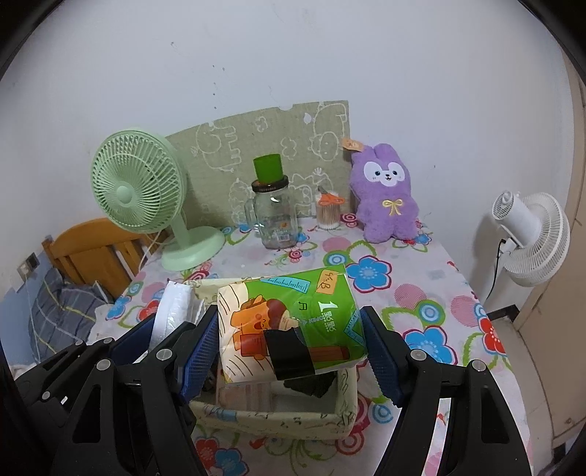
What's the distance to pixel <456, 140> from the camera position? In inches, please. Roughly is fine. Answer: ~17 inches
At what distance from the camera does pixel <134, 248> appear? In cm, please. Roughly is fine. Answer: ~63 centimetres
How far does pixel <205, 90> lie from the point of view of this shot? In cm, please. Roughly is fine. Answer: ~40 centimetres
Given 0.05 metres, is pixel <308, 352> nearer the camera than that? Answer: no
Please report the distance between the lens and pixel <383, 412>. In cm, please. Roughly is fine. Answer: ~18 centimetres
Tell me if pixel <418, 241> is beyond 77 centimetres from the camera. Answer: no
